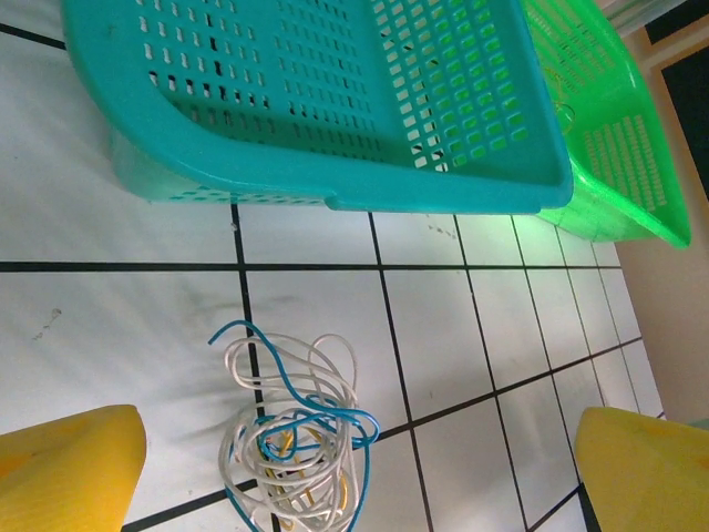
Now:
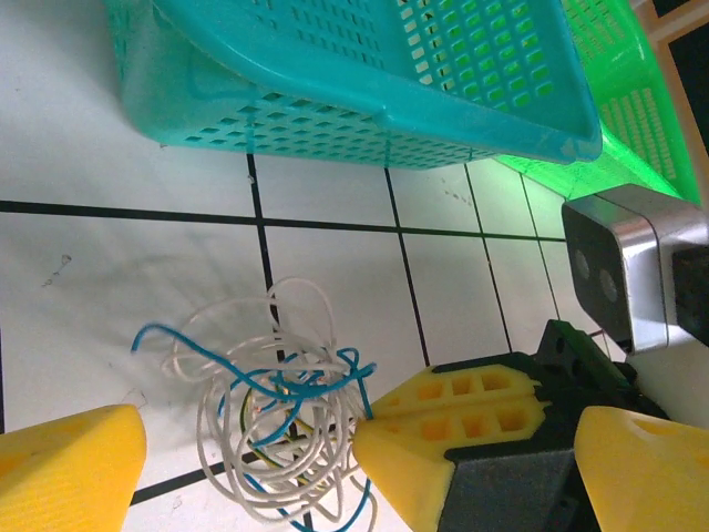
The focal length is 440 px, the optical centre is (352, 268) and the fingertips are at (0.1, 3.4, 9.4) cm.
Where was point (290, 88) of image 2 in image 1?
[245, 189]
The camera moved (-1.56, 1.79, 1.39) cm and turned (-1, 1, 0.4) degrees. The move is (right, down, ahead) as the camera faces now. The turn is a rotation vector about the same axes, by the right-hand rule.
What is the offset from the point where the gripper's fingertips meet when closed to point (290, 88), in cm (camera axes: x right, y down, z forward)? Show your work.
In image 1: (245, 189)
Lens distortion: small
With the camera's turn undone = (245, 189) rotated by (1, -1, -0.4) degrees = (236, 181)
Shift in y = 181 − 88 = 93 px
Pixels from centre = 181 − 268 = -87 px
Depth = (focal length × move down − pixels from centre × move ahead) ÷ shift = (440 × 1.79 − (-87) × 1.39) ÷ 93 = (787.6 − (-120.93)) ÷ 93 = 908.53 ÷ 93 = 9.8 cm
Right of the camera = (x − centre x) × depth ÷ focal length = (290 − 352) × 9.8 ÷ 440 = -1.4 cm
Down from the camera = (y − centre y) × depth ÷ focal length = (88 − 268) × 9.8 ÷ 440 = -4.0 cm
Offset = (right, down, depth) − fingertips = (-1.4, -4.0, 9.8) − (0.1, 3.4, 9.4) = (-1.5, -7.4, 0.4) cm
Between the fingers? no
